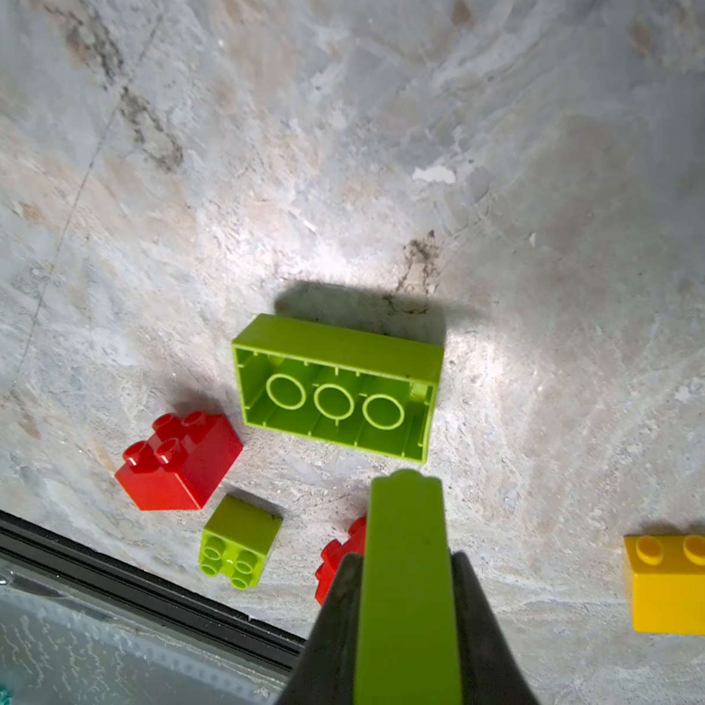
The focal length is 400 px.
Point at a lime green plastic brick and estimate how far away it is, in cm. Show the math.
Location: (338, 385)
Edge pixels: (322, 439), (344, 329)
Size in pixels = sqrt((344 - 322)**2 + (439 - 329)**2) = 112 px
Physical size ~ 3.5 cm
Depth = focal length * physical size / size in pixels = 400 * 3.5 / 112 = 12.5 cm
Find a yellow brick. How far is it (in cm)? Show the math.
Location: (675, 586)
Edge pixels: (677, 536), (678, 634)
Size in pixels = sqrt((678 - 677)**2 + (634 - 536)**2) = 98 px
Physical size ~ 4.1 cm
Depth = focal length * physical size / size in pixels = 400 * 4.1 / 98 = 16.7 cm
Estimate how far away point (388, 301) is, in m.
0.131
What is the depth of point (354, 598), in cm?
7.8
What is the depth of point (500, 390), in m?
0.141
